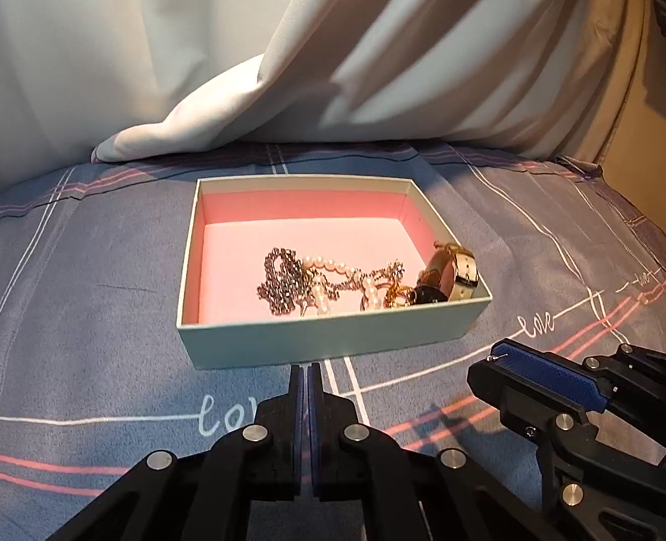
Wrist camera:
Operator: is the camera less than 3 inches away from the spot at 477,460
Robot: No
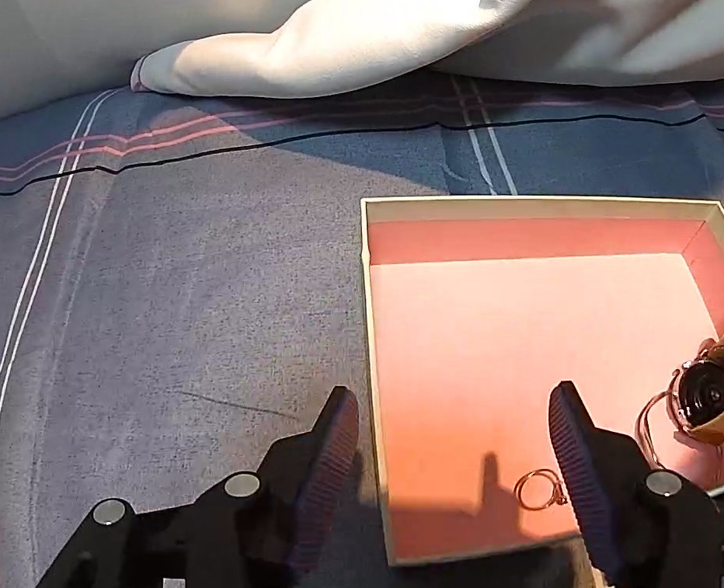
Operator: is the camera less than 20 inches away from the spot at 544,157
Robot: Yes
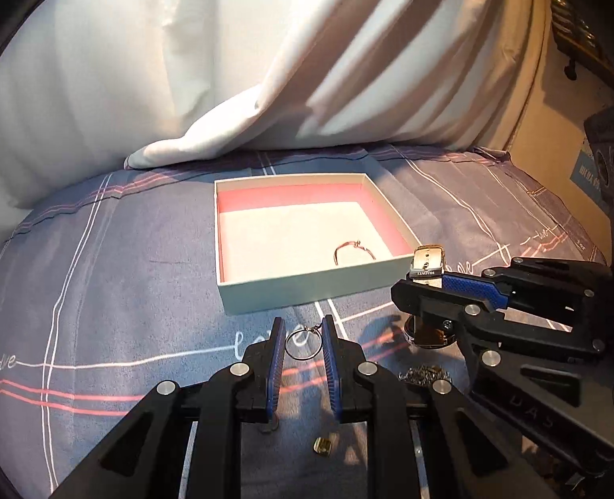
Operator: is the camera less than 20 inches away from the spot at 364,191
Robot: Yes
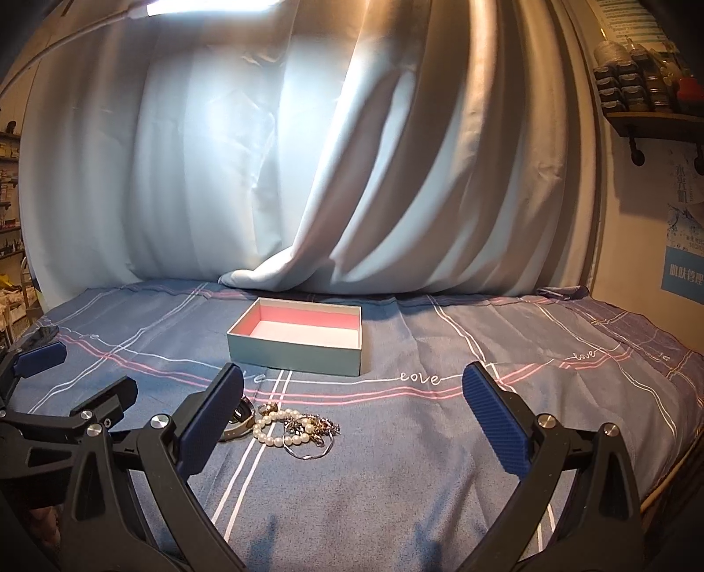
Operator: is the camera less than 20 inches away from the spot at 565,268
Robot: No
